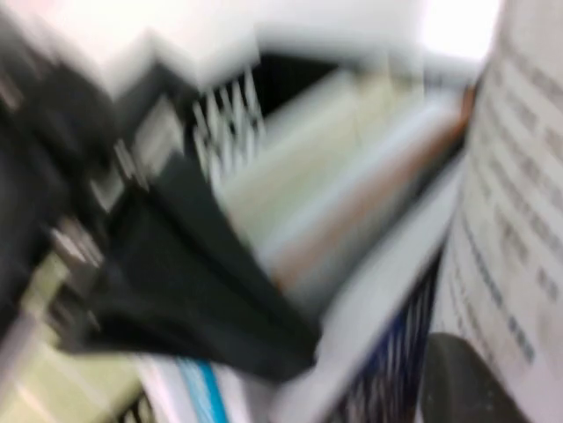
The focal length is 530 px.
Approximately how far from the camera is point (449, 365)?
9.5cm

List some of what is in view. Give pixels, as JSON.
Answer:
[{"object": "printed cover", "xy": [528, 221]}]

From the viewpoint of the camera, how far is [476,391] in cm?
8.5
